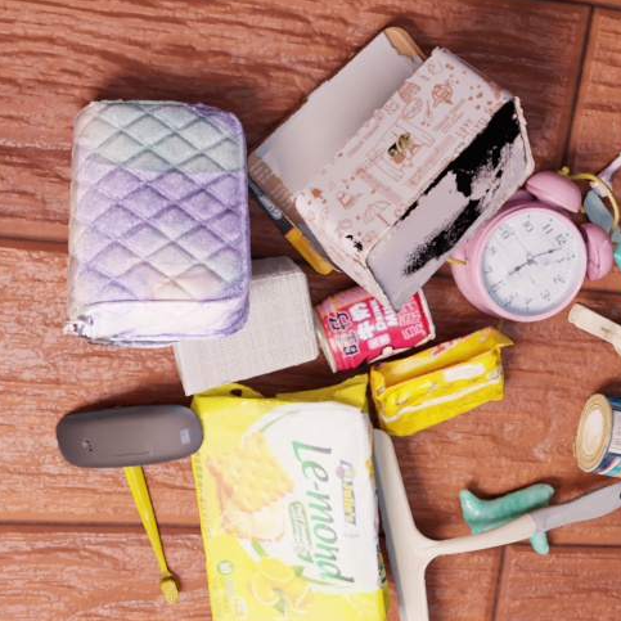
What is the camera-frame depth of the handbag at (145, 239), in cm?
89.7
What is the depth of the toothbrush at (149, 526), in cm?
103.9
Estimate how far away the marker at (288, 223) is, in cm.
99.7
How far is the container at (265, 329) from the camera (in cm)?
97.7
